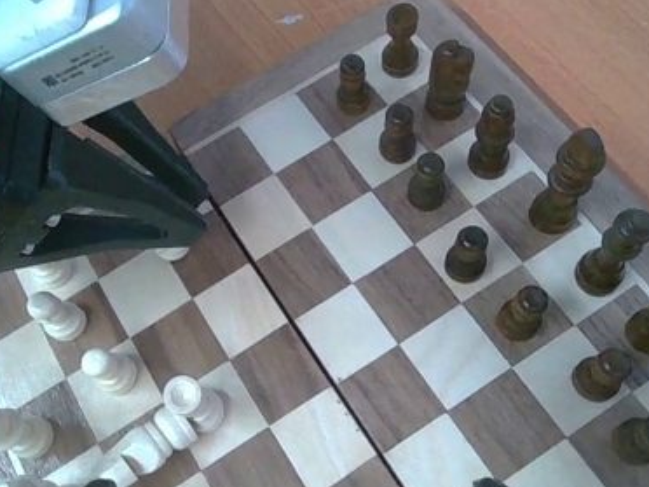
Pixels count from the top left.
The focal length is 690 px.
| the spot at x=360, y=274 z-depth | 10.8 in |
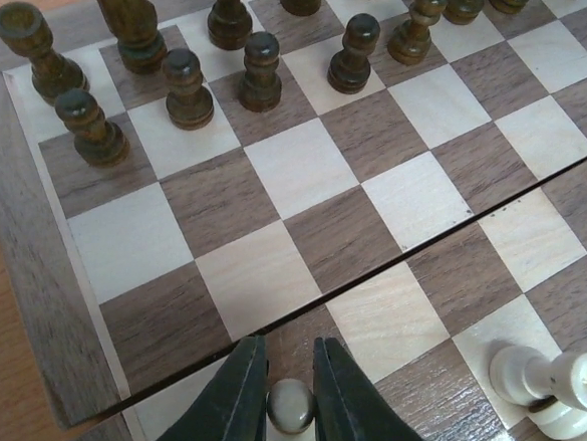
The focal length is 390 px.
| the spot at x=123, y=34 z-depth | 4.9 in |
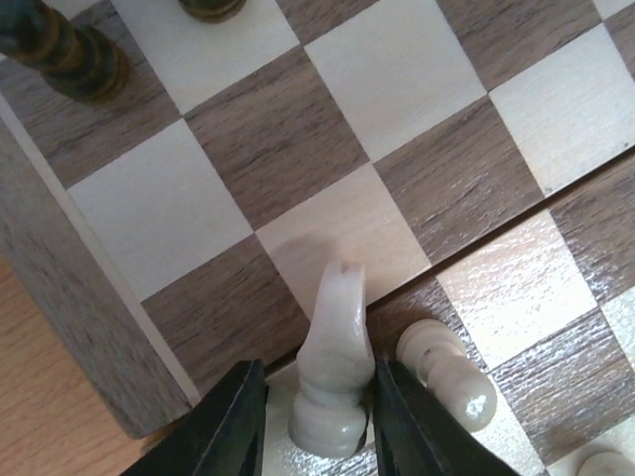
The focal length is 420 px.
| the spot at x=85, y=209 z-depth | 3.7 in |
